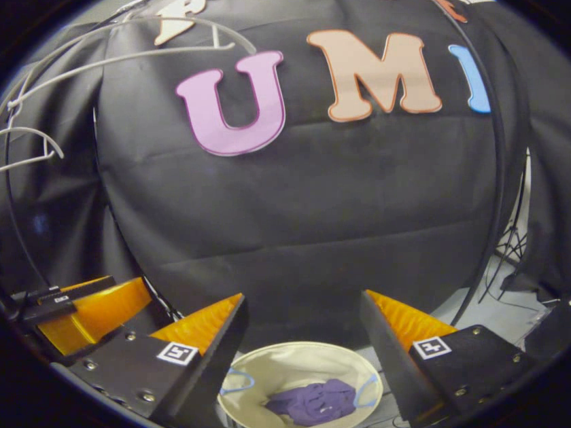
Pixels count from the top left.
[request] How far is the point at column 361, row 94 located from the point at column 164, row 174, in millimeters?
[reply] around 547 mm
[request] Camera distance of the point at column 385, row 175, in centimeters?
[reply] around 51.3 cm
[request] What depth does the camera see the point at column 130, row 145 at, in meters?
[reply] around 0.490 m
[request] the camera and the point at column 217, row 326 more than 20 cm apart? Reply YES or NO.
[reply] NO
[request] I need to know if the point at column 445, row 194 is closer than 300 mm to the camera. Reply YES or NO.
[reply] NO
